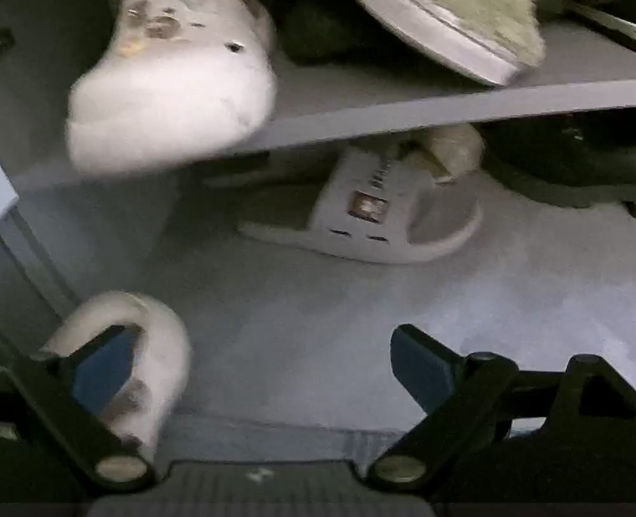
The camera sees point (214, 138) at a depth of 8.6 in.
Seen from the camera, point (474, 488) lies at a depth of 2.2 in.
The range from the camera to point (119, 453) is 2.4 in.
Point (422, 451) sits 2.6 in from the camera.
